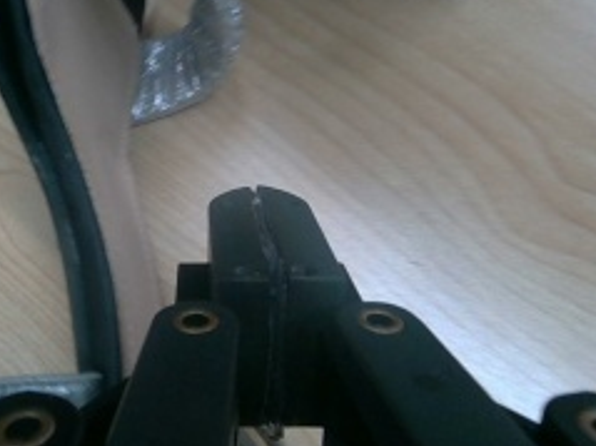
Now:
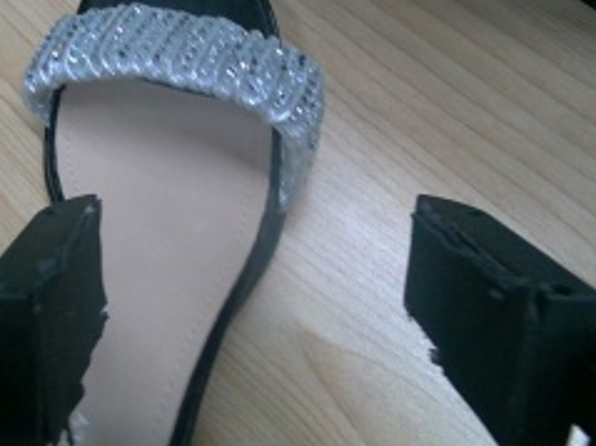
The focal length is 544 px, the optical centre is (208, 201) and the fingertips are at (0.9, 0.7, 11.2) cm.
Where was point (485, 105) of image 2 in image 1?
[264, 37]
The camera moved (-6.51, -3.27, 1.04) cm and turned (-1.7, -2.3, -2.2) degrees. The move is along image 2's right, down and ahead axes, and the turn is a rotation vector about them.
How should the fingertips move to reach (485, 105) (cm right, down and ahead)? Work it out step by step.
Match in image 1: (264, 37)
Lens distortion: small
Without the rotation = (264, 37) rotated by (1.7, 2.3, 2.2) degrees = (293, 21)
Parallax in x = 293 − 485 = -192 px
Pixels from centre = 293 − 208 = 85 px
Depth = (focal length × move right − pixels from centre × move ahead) ÷ parallax = (544 × (-6.51) − 85 × 1.04) ÷ (-192) = (-3541.44 − 88.4) ÷ (-192) = -3629.84 ÷ (-192) = 18.9 cm
Right of the camera = (x − centre x) × depth ÷ focal length = (485 − 208) × 18.9 ÷ 544 = 9.6 cm
Down from the camera = (y − centre y) × depth ÷ focal length = (105 − 201) × 18.9 ÷ 544 = -3.3 cm
From the fingertips = (right, down, depth) − fingertips = (9.6, -3.3, 18.9) − (0.9, 0.7, 11.2) = (8.7, -4.0, 7.7) cm
Would closing now pinch that exact spot? no
